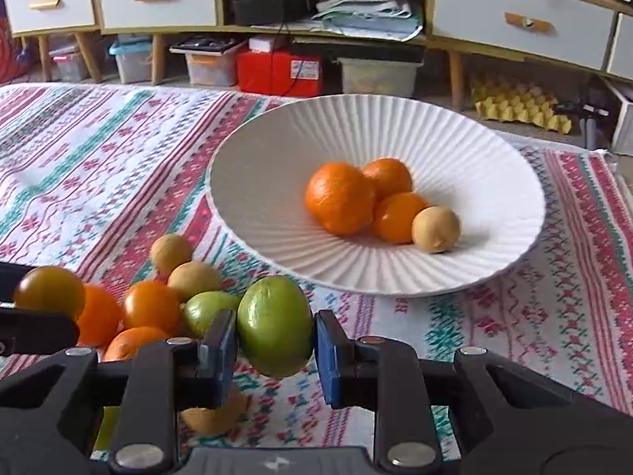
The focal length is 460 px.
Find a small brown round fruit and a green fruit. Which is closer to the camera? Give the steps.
Small brown round fruit: pixel (438, 225), depth ≈ 24.0 cm
Green fruit: pixel (273, 314), depth ≈ 13.6 cm
Comparison: 13.6 < 24.0
Closer: green fruit
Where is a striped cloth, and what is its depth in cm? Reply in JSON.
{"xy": [63, 174], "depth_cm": 36.0}
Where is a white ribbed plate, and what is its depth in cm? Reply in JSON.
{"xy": [462, 166], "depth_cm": 31.0}
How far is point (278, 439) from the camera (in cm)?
18.8
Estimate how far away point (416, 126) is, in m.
0.343
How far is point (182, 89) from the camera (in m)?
0.470
